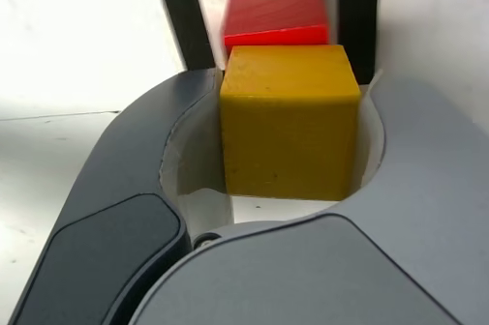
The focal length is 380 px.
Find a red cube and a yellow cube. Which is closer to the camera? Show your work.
Red cube: pixel (276, 14), depth ~ 14.6 cm
Yellow cube: pixel (290, 119), depth ~ 10.6 cm
Compare the depths: 10.6 < 14.6
Answer: yellow cube
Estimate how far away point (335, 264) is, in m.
0.055
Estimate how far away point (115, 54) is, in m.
0.204
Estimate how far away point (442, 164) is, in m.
0.070
